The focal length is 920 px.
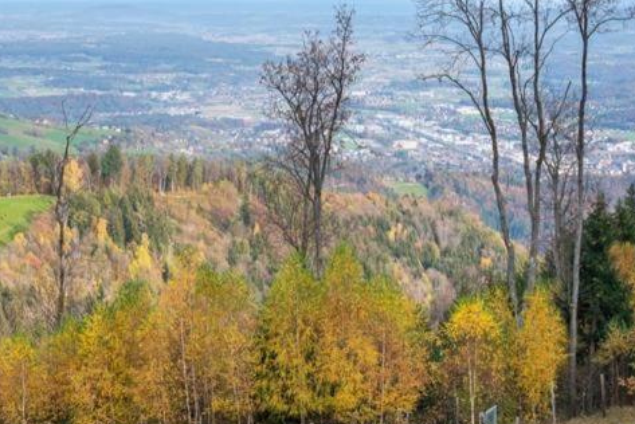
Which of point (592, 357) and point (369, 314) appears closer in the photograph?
point (369, 314)

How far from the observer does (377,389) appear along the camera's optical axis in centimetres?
2518

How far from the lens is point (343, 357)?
24670 millimetres

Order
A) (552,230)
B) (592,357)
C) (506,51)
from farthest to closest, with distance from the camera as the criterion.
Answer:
(552,230) > (592,357) > (506,51)

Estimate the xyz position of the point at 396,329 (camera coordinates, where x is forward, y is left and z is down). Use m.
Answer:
(24.92, -2.06, 3.10)

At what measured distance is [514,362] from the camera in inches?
1048

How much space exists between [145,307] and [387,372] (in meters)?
7.25

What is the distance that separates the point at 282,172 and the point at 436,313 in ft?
79.5

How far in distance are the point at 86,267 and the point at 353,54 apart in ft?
185

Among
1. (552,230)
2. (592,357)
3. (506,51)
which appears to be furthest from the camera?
(552,230)

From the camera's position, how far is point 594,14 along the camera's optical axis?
2342cm

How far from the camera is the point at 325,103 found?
25716 millimetres

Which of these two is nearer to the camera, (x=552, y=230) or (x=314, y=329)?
(x=314, y=329)

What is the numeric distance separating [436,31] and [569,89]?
4.13 metres

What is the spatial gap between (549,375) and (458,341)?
263cm

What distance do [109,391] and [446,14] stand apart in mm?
14026

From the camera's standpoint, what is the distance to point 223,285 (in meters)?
25.3

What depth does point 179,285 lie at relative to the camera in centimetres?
2533

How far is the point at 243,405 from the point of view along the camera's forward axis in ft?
83.4

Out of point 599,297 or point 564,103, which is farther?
point 599,297

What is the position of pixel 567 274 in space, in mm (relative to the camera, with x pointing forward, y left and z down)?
(33650, -8757, 2174)

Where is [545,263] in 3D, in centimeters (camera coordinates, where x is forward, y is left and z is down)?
(3926, -936, 210)

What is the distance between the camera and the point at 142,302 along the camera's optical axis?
26.9 m
